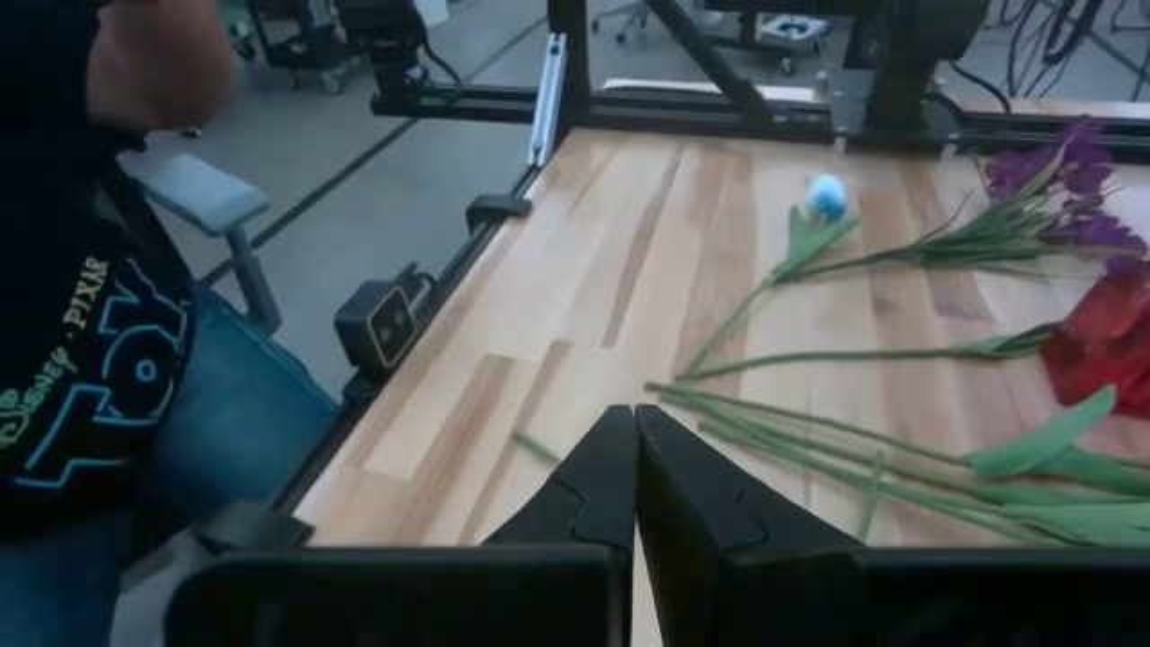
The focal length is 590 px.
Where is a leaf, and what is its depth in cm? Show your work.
Pixel: (1003, 460)
Edge pixels: (978, 473), (1112, 407)
Size in pixels = √((1112 - 978)² + (473 - 407)²) = 149 px
Actual size ≈ 8.4 cm
Depth = focal length · actual size / size in pixels = 590 · 8.4 / 149 = 33.3 cm
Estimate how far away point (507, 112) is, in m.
0.74
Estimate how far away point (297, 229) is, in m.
2.26
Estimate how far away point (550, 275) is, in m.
0.48
